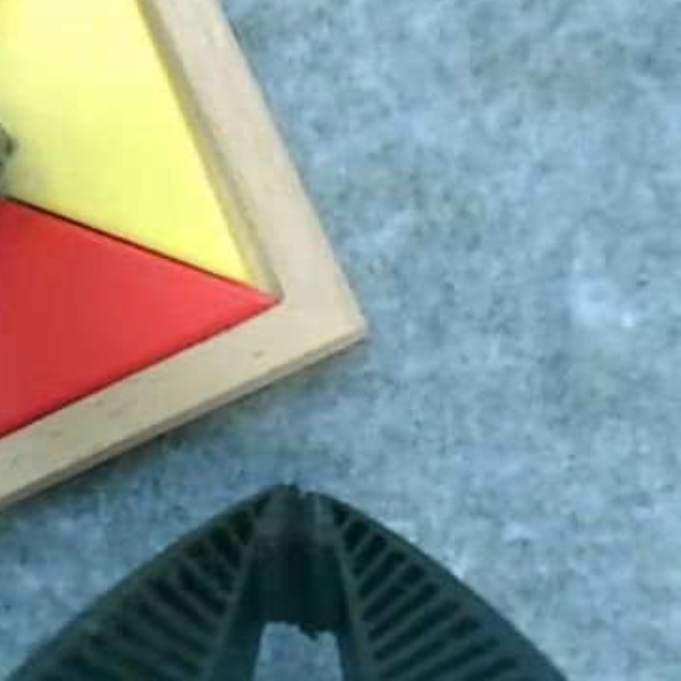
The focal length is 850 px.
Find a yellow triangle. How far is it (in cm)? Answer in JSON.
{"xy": [59, 55], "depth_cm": 14.4}
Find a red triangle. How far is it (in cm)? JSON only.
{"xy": [0, 312], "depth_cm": 14.0}
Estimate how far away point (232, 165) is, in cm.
13.7
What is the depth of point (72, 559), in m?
0.143
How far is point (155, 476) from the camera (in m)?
0.142
